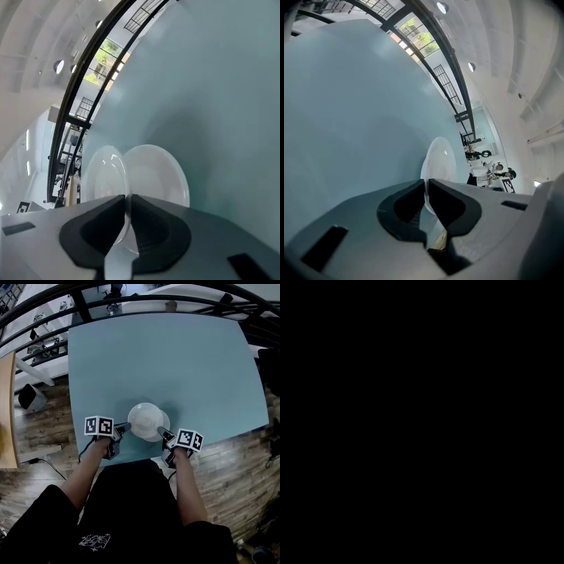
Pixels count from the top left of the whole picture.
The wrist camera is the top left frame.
| proximity winner the spot at (194,123) vs the spot at (165,144) | the spot at (194,123) |
| nearer item, the spot at (86,68) vs the spot at (198,168) | the spot at (198,168) |
| shallower of the spot at (94,129) and the spot at (87,86) | the spot at (94,129) |
| depth of the spot at (90,84) | 5.788 m |
| range the spot at (194,123) to the spot at (198,168) | 0.055 m |
| 3D distance between the spot at (86,68) and the spot at (94,129) | 0.438 m |
